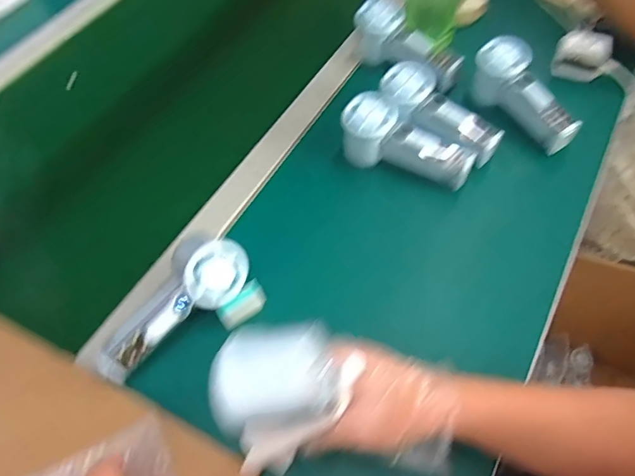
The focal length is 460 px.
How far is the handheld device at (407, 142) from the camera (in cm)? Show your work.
Edges: (342, 110), (462, 186)
Actual size ≈ 16.5 cm
Apparent size = √((462 − 342)² + (186 − 110)²) = 142 px
Distance = focal length × actual size / apparent size = 460 × 16.5 / 142 = 53.5 cm
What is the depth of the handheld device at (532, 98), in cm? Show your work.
Edges: (483, 45), (556, 153)
Actual size ≈ 16.1 cm
Apparent size = √((556 − 483)² + (153 − 45)²) = 130 px
Distance = focal length × actual size / apparent size = 460 × 16.1 / 130 = 57.0 cm
